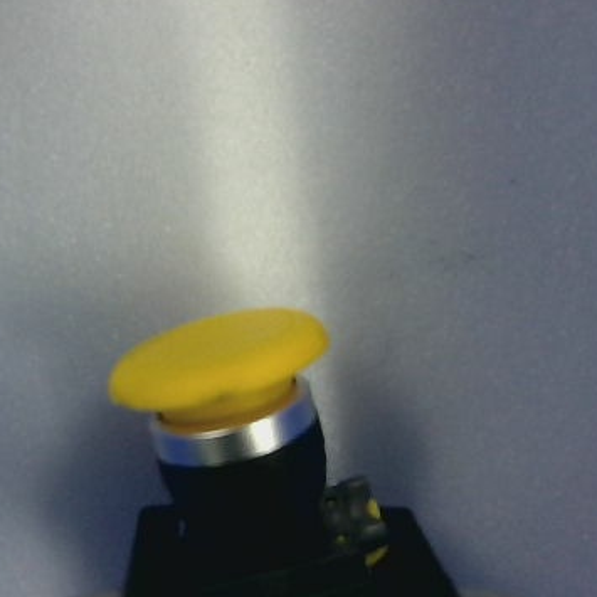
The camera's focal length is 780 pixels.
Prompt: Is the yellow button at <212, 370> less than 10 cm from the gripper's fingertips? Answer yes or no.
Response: yes

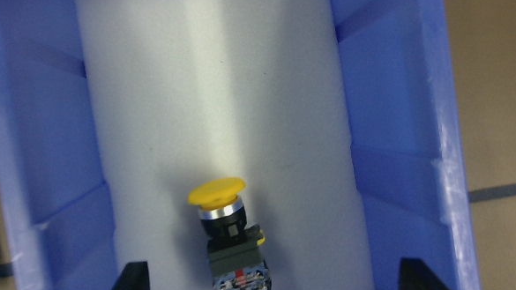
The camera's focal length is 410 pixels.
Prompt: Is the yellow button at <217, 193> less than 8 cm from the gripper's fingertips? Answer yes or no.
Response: no

